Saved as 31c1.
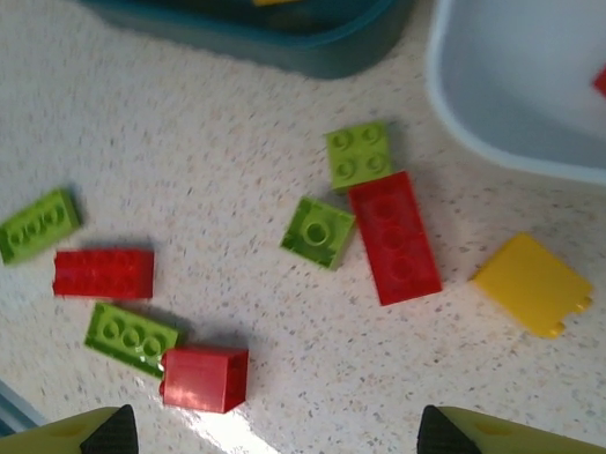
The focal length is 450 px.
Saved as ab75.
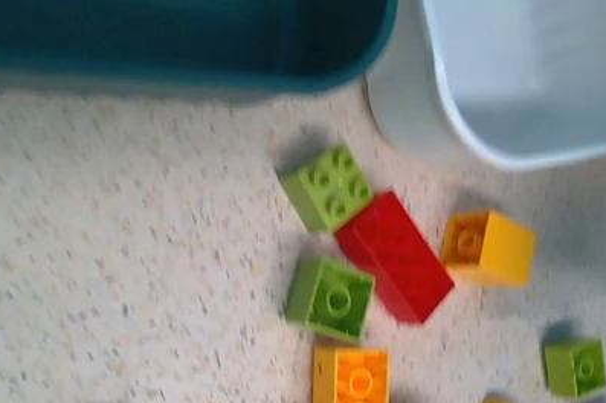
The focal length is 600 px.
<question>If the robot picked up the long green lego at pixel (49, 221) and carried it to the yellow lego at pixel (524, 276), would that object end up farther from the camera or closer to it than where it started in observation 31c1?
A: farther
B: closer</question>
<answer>B</answer>
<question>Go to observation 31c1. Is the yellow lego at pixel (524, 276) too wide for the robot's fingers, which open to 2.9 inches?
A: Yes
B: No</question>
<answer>B</answer>
